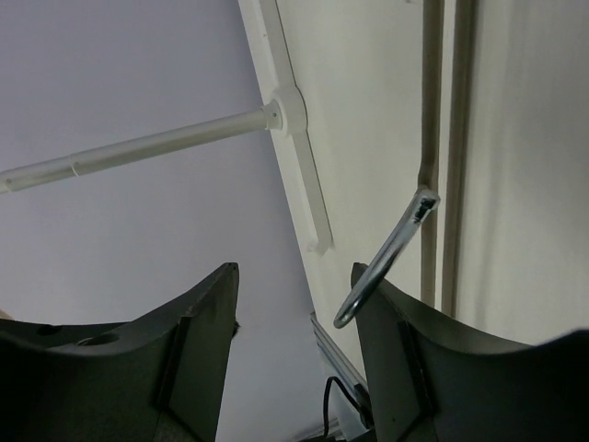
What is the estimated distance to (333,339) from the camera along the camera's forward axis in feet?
2.048

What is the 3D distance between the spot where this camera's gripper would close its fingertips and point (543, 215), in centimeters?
12.0

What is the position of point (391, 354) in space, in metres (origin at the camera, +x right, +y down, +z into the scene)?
(0.023, 0.032, 0.090)

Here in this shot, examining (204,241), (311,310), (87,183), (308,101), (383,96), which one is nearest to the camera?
(383,96)

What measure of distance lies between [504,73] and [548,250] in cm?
8.5

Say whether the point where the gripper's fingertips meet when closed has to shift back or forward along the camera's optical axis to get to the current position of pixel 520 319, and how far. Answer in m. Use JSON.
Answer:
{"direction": "forward", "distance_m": 0.051}

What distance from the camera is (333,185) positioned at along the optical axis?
1.330 ft

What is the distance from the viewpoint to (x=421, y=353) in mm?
69

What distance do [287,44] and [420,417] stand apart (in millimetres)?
419

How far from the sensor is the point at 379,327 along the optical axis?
0.103m

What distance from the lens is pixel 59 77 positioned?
53.0 cm

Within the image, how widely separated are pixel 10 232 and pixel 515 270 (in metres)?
0.667

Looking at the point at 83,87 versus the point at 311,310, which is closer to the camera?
the point at 83,87

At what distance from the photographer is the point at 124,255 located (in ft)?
2.007

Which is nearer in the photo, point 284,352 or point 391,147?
point 391,147

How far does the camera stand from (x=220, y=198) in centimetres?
64.3

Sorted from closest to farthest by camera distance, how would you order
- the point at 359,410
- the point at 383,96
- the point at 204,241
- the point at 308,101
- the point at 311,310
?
1. the point at 383,96
2. the point at 308,101
3. the point at 359,410
4. the point at 204,241
5. the point at 311,310

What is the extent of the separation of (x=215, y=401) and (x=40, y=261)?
23.84 inches

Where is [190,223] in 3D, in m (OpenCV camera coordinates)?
(-0.191, -0.003, 0.636)

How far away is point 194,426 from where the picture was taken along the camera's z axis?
8.7 cm

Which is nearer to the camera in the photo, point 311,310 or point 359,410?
point 359,410

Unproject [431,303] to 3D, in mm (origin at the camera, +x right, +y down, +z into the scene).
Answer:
(103, 61, 278)

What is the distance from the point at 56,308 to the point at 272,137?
45.9 cm

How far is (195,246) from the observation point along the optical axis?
647 millimetres

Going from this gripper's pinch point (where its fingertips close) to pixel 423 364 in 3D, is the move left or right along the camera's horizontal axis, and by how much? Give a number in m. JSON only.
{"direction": "right", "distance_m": 0.025}

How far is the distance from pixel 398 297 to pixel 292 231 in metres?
0.598

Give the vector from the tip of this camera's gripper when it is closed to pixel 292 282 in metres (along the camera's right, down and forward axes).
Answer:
(-0.011, 0.095, 0.575)
